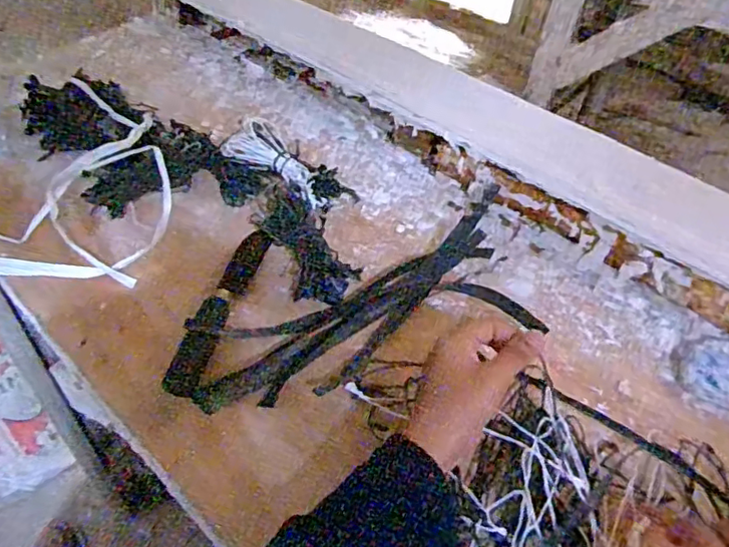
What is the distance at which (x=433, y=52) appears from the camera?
2.430m

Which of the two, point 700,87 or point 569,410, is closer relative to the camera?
point 569,410

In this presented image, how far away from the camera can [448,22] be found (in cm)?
256.6

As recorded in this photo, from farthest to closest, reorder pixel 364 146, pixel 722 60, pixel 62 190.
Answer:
pixel 722 60
pixel 364 146
pixel 62 190

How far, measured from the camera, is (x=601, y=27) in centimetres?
136.8

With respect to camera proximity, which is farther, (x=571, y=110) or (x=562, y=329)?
(x=571, y=110)

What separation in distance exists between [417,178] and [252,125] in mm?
201

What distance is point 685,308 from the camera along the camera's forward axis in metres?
0.577

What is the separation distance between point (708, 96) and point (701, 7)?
104.6 centimetres

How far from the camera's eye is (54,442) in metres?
1.144

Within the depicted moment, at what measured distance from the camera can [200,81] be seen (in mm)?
755

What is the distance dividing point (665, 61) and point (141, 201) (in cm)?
212.8

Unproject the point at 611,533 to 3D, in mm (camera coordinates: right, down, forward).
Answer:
(174, 184, 420)

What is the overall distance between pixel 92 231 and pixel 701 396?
58.5 cm

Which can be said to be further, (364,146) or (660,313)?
(364,146)

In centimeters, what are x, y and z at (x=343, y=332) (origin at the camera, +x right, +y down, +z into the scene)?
(-2.0, 5.3, 51.9)

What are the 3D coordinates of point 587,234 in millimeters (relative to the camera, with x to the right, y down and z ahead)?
(228, -40, 606)

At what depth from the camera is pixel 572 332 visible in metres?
0.554

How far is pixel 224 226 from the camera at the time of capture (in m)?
0.595

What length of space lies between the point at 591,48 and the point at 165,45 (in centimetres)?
103.8

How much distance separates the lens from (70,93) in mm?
632

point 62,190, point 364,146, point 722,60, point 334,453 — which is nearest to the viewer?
point 334,453

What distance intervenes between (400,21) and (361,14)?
0.178 metres
